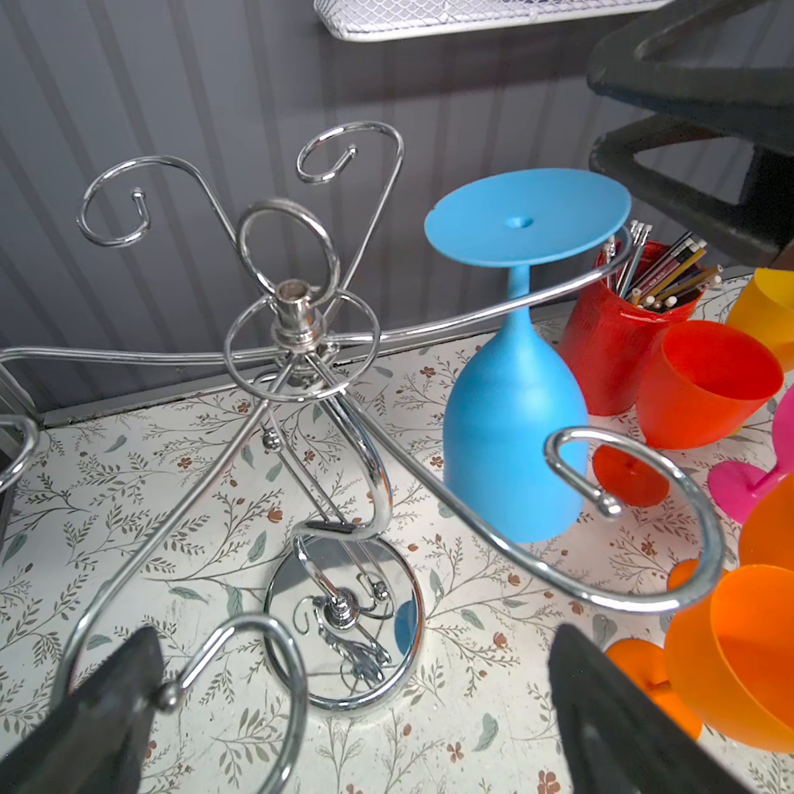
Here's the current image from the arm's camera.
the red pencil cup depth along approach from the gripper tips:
35.9 centimeters.
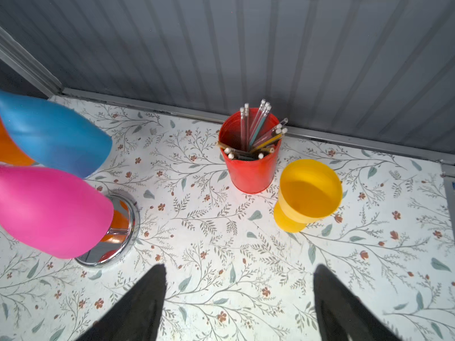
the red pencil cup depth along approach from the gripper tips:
23.8 centimeters.
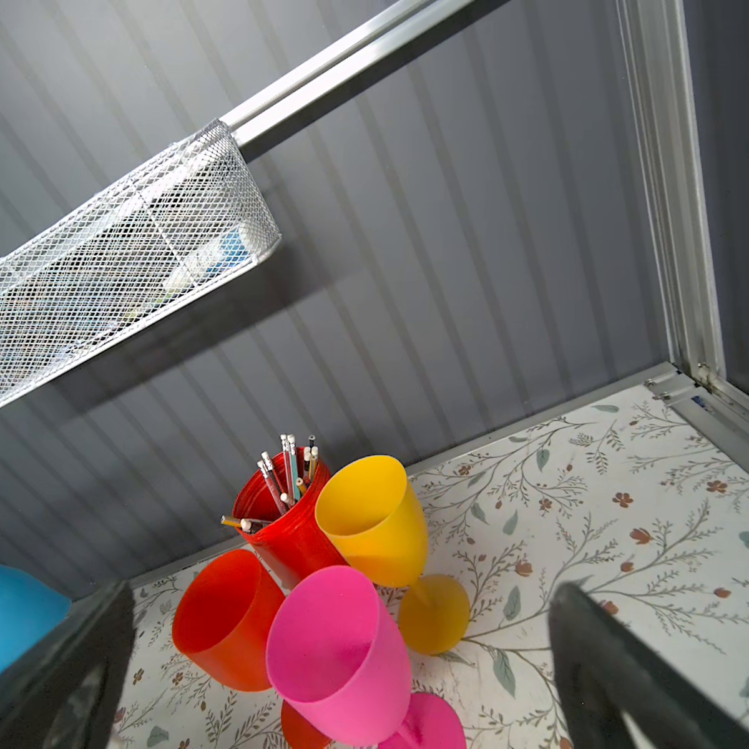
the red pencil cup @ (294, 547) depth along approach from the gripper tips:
22.9 centimeters.
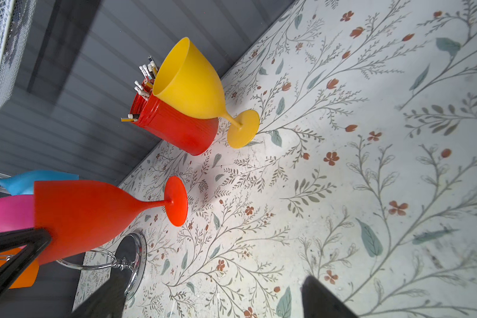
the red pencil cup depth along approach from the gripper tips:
32.8 centimeters.
